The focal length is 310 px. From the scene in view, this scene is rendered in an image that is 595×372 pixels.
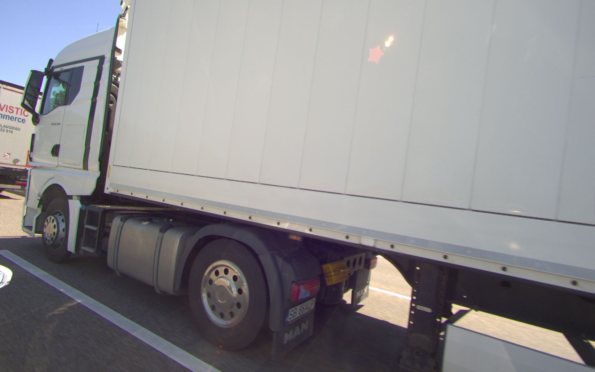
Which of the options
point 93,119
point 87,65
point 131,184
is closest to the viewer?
point 131,184

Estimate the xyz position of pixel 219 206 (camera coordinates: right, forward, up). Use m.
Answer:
(-0.74, 2.85, -0.11)

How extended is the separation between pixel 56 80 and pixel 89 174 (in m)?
1.36

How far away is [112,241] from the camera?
3724 millimetres

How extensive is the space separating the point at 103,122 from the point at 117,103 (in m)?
0.36

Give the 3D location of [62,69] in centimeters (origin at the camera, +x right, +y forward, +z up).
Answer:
(-336, 434, 170)

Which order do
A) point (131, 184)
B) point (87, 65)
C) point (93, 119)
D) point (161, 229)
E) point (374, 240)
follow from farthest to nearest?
point (87, 65), point (93, 119), point (131, 184), point (161, 229), point (374, 240)

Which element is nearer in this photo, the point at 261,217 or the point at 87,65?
the point at 261,217

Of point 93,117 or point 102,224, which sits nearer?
point 102,224

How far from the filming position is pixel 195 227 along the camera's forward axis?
3.84m

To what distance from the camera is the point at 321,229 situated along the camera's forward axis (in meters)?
2.20

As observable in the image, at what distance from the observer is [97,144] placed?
4114 mm

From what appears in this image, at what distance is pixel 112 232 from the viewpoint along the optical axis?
3.78 m

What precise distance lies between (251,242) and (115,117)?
2.50 m

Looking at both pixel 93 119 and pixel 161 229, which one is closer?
pixel 161 229

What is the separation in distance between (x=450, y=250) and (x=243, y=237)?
70.8 inches

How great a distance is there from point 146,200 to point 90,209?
4.60ft

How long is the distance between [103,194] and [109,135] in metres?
0.75

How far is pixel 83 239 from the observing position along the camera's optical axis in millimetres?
4091

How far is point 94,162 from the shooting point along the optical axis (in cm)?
414

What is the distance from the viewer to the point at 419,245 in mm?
1844

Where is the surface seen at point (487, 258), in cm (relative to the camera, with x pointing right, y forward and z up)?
(103, 167, -33)

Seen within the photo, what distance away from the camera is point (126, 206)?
368cm
